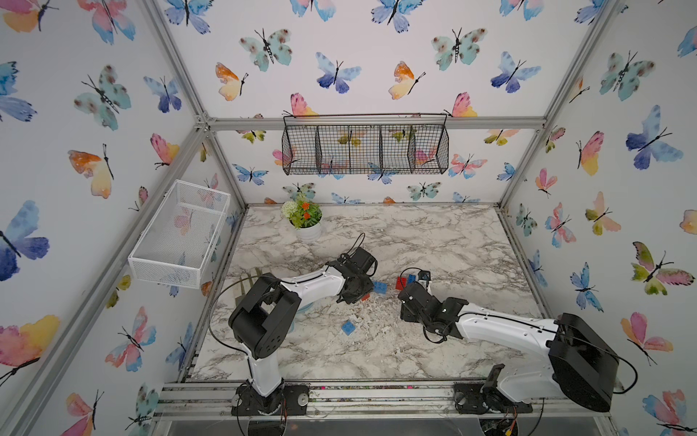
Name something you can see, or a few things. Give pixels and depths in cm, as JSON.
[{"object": "aluminium base rail", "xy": [439, 395], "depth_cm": 76.7}, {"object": "white pot artificial plant", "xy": [306, 217], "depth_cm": 99.2}, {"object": "small blue lego brick", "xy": [348, 327], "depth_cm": 87.2}]
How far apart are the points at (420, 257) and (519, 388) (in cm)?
53.8
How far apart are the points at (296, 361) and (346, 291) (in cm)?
31.3
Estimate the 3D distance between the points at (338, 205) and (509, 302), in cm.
78.1
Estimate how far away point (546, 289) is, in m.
1.000
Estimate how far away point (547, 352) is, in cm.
44.8
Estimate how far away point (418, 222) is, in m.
1.169
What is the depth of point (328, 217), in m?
1.191
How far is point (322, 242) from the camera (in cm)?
110.2
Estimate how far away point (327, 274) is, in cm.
63.3
